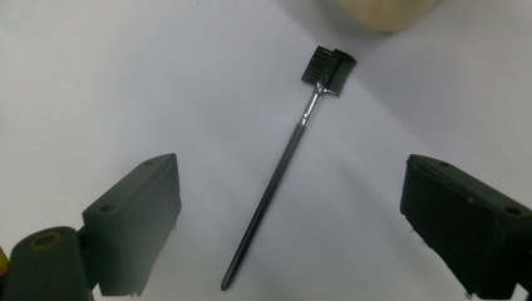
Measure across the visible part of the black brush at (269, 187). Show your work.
True size ≈ 16.2 cm
Edge pixels: (221, 285), (338, 51)
Size in the image = √((338 − 221)² + (285 − 51)²) = 262 px
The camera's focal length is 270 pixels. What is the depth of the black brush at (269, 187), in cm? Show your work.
Distance from the camera = focal length × true size / size in the image = 270 × 16.2 / 262 = 16.7 cm
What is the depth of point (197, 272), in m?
0.18
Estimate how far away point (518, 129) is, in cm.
14.4
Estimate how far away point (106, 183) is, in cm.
19.3
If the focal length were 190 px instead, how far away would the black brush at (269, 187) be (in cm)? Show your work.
Distance from the camera = focal length × true size / size in the image = 190 × 16.2 / 262 = 11.7 cm
